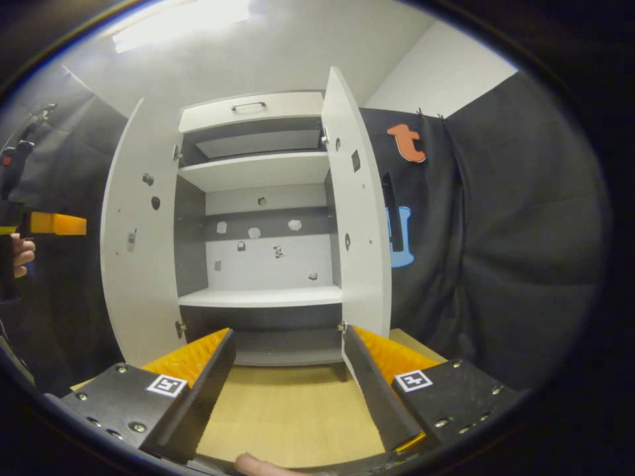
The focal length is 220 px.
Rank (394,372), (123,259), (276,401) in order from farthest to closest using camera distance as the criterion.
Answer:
(276,401), (123,259), (394,372)

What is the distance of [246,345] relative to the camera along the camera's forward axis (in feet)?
0.868

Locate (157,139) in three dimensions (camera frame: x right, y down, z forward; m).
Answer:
(-0.168, -0.126, 0.157)

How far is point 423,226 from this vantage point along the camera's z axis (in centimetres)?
37.8

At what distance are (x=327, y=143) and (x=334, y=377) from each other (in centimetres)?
33.3

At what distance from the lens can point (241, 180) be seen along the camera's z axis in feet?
0.921

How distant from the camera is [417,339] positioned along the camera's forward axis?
38.9 cm

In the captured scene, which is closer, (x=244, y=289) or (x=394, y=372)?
(x=394, y=372)

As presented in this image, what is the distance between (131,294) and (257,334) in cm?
23.1

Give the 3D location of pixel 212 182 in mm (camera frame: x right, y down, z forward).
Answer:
(-151, -94, 272)

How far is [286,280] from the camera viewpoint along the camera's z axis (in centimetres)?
31.4

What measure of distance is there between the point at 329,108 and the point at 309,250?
222 millimetres

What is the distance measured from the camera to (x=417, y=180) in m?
0.383

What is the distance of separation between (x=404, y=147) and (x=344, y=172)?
315mm

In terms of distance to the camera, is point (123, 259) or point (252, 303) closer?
point (123, 259)

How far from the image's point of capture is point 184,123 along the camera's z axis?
20.1 centimetres

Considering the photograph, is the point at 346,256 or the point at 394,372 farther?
the point at 346,256

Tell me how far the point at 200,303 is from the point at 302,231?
0.612 ft

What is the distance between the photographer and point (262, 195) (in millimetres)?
317

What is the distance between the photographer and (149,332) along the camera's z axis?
13.0 centimetres

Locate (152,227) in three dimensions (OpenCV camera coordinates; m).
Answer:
(-0.162, -0.013, 0.163)

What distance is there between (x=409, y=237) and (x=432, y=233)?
51 millimetres

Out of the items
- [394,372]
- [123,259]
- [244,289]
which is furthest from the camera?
[244,289]
